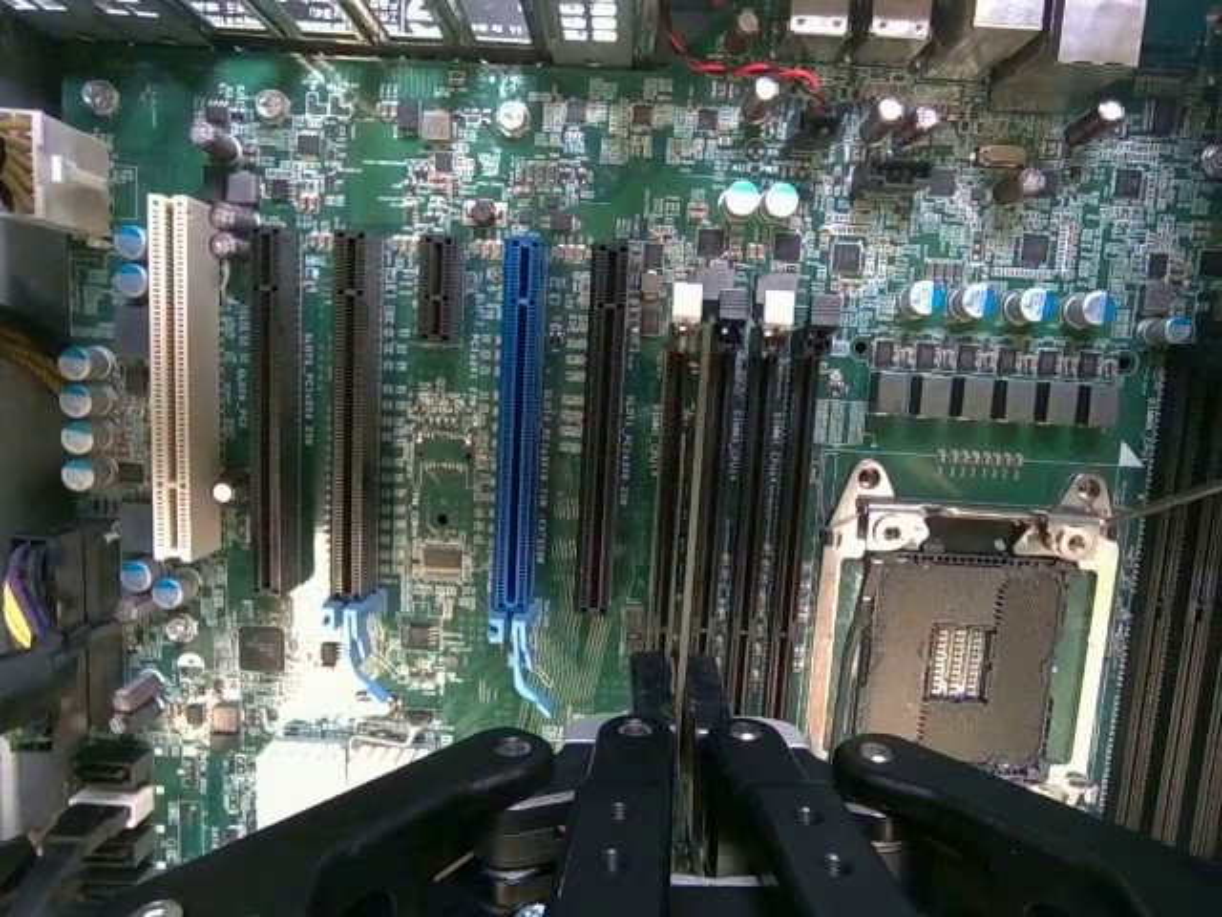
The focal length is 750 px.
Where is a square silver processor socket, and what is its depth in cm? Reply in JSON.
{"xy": [963, 639], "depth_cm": 19.3}
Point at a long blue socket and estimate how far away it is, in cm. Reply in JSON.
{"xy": [518, 421], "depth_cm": 18.1}
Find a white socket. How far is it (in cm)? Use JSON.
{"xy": [180, 383], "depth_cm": 17.2}
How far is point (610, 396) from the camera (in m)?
0.183
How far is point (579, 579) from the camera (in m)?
0.187
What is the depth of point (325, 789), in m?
0.195
